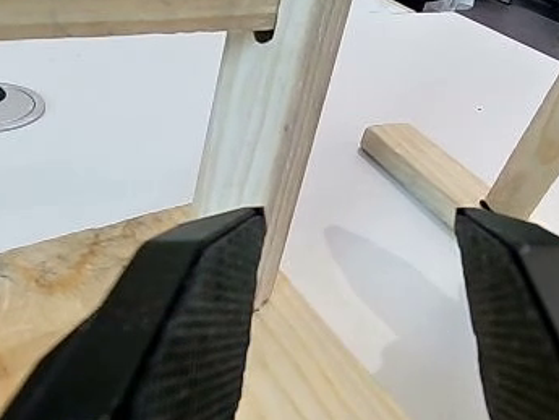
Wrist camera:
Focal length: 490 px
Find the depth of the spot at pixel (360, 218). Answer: Approximately 28.4 cm
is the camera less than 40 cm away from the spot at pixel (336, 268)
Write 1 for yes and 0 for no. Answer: 1
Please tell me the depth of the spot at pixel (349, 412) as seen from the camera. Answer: Approximately 16.1 cm
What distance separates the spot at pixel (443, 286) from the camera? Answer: Approximately 24.7 cm
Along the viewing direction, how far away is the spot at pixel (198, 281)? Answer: Approximately 7.1 cm
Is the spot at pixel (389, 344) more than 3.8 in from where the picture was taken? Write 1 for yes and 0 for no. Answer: 1
